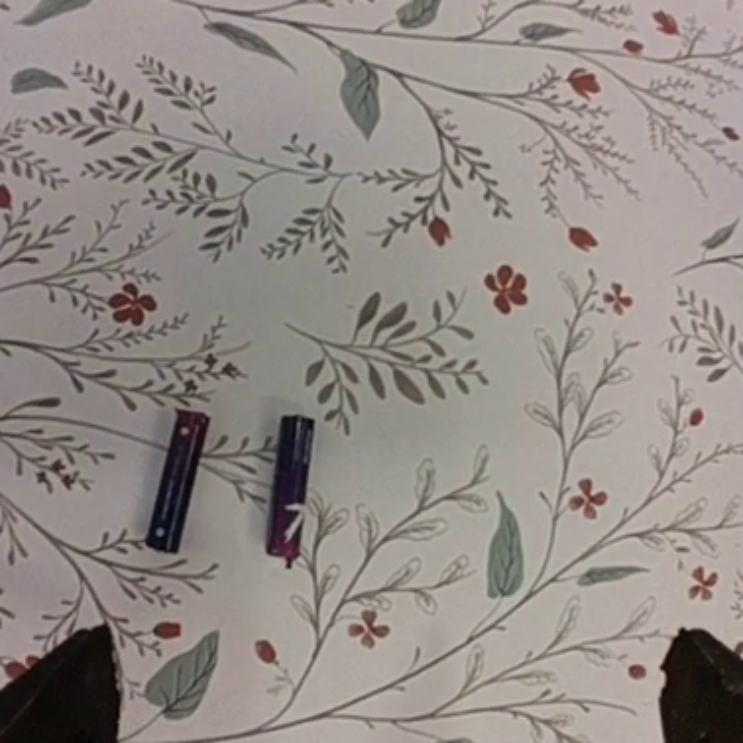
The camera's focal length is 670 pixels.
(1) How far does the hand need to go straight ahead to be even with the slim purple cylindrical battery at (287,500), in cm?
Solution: 9.1 cm
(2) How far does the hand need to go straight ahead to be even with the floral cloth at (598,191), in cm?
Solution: 19.1 cm
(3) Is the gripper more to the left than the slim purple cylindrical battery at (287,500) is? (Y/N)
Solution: N
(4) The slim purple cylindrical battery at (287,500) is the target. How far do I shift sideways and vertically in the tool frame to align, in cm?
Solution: left: 3.1 cm; down: 4.0 cm
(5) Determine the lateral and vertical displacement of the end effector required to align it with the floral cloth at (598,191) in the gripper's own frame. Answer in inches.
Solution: right: 3.2 in; up: 1.2 in
